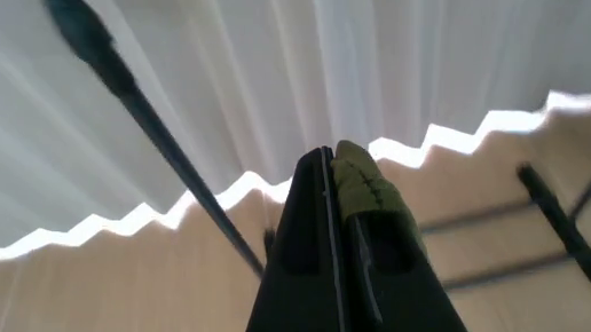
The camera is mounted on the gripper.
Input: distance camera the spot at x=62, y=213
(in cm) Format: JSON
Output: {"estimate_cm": 116.0}
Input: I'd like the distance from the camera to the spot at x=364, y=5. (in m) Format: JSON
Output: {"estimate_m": 0.813}
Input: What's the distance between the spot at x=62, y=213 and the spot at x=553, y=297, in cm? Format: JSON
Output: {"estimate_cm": 135.7}
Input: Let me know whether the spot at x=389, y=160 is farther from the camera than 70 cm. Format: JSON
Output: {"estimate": true}
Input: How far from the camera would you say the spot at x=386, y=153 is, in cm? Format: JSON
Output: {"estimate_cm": 119.0}
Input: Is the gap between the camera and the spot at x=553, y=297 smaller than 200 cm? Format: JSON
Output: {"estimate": true}
